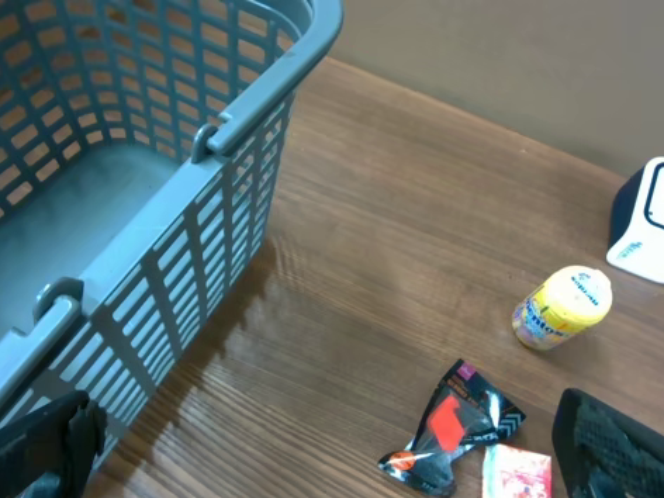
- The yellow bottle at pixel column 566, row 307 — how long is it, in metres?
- 0.104 m
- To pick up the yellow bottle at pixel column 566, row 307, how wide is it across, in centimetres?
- 5.6 cm
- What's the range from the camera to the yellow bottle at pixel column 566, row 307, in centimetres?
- 42.1 cm
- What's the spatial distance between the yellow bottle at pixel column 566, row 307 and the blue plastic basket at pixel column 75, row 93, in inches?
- 20.7 in
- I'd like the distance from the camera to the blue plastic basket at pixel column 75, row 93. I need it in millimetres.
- 460 mm
